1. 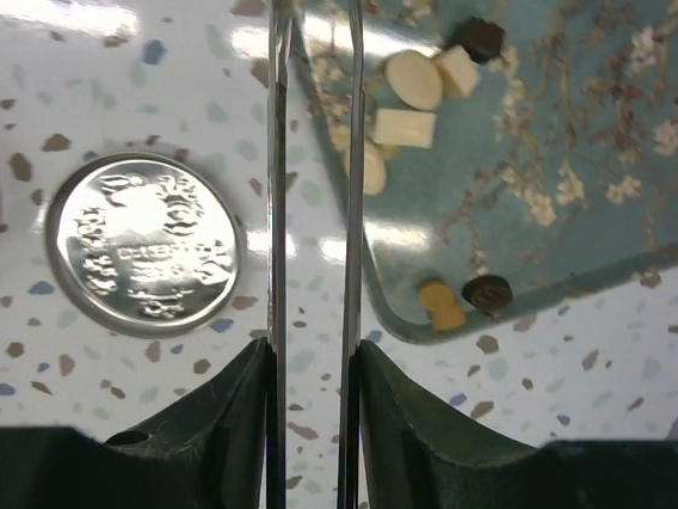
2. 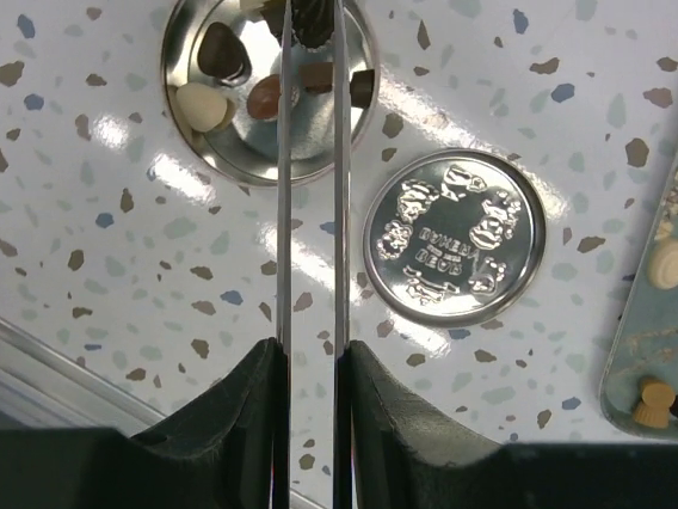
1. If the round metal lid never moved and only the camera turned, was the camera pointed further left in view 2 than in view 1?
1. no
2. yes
2. yes
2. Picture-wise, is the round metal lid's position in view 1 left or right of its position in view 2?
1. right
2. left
2. left
